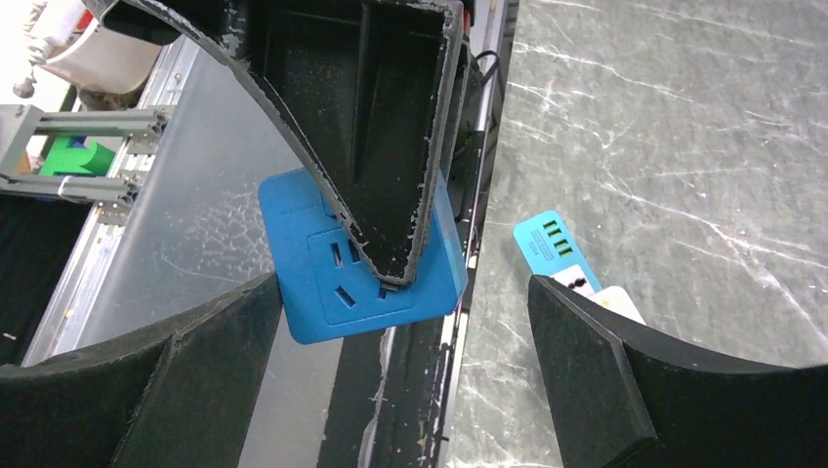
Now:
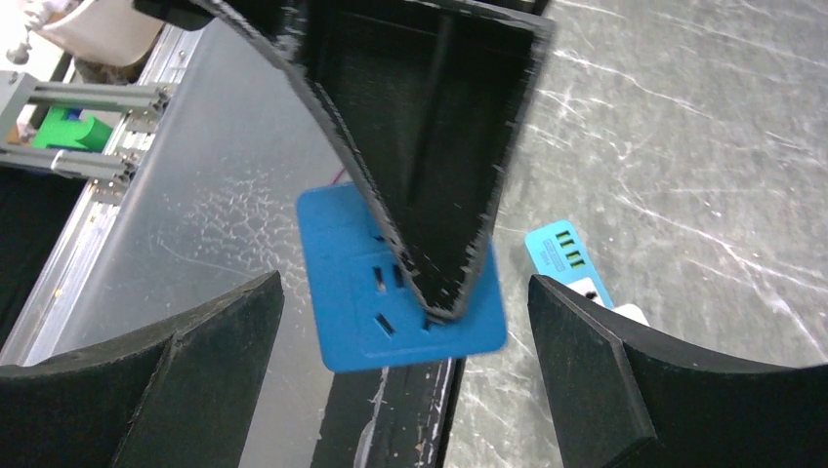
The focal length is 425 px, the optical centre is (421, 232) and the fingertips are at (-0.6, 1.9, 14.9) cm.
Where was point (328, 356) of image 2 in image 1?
[296, 330]
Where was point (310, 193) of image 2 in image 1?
[271, 180]
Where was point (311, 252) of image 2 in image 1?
[275, 234]
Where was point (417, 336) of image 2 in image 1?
[375, 305]
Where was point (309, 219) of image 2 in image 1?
[270, 203]
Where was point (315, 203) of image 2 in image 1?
[275, 188]
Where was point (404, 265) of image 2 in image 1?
[355, 238]
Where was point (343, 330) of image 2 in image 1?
[307, 304]
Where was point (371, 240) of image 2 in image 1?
[327, 218]
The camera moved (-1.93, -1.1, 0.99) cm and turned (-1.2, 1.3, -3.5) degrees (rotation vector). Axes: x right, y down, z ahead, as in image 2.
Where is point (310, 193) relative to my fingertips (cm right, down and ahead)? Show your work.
Match in image 1: (271, 180)
Lens distortion: small
Without the rotation = (271, 180) rotated by (1.2, -1.3, 3.5) degrees = (263, 161)
Disparity in x = 263 - 310 = -47 px
Pixels from centre = 263 - 421 = -158 px
Depth = (focal length * move right - pixels from centre * move ahead) / disparity = (425 * (-1.93) - (-158) * 0.99) / (-47) = (-820.25 - (-156.42)) / (-47) = -663.83 / (-47) = 14.1 cm
Right of the camera = (x - centre x) * depth / focal length = (310 - 421) * 14.1 / 425 = -3.7 cm
Down from the camera = (y - centre y) * depth / focal length = (193 - 232) * 14.1 / 425 = -1.3 cm
From the fingertips = (right, down, depth) - fingertips = (-3.7, -1.3, 14.1) - (-0.6, 1.9, 14.9) = (-3.1, -3.2, -0.8) cm
Between the fingers? no
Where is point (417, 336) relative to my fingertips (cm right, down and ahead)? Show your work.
Match in image 1: (375, 305)
Lens distortion: small
Without the rotation = (375, 305) rotated by (1.2, -1.3, 3.5) degrees = (361, 293)
Disparity in x = 361 - 417 = -56 px
Pixels from centre = 361 - 421 = -60 px
Depth = (focal length * move right - pixels from centre * move ahead) / disparity = (425 * (-1.93) - (-60) * 0.99) / (-56) = (-820.25 - (-59.4)) / (-56) = -760.85 / (-56) = 13.6 cm
Right of the camera = (x - centre x) * depth / focal length = (417 - 421) * 13.6 / 425 = -0.1 cm
Down from the camera = (y - centre y) * depth / focal length = (336 - 232) * 13.6 / 425 = 3.3 cm
From the fingertips = (right, down, depth) - fingertips = (-0.1, 3.3, 13.6) - (-0.6, 1.9, 14.9) = (0.5, 1.4, -1.3) cm
Between the fingers? yes
